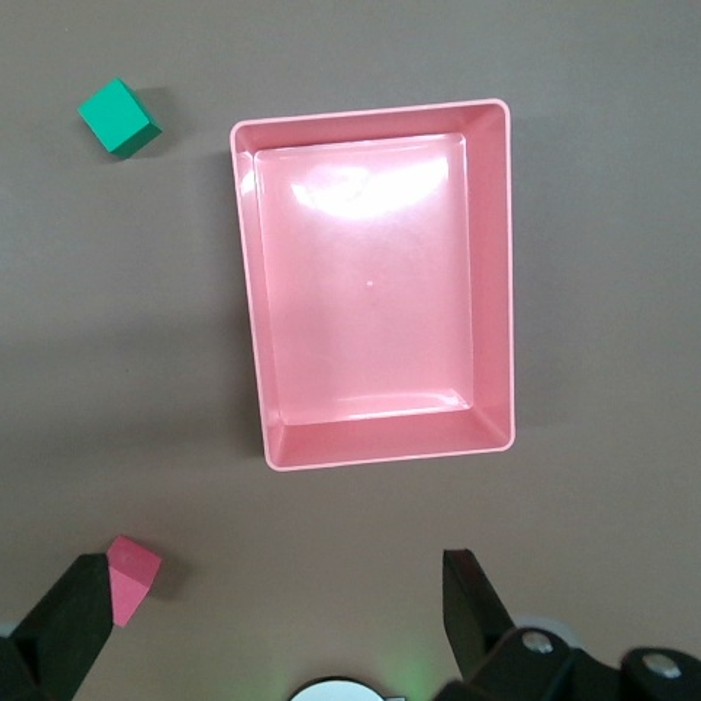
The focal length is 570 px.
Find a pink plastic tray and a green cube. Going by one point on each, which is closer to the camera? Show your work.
Pink plastic tray: at (377, 219), depth ~ 59.4 cm
Green cube: at (114, 113), depth ~ 52.2 cm
Compare the depths: 52.2 < 59.4
Closer: green cube
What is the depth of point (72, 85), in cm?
56.0
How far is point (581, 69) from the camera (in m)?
0.563
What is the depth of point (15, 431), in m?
0.639
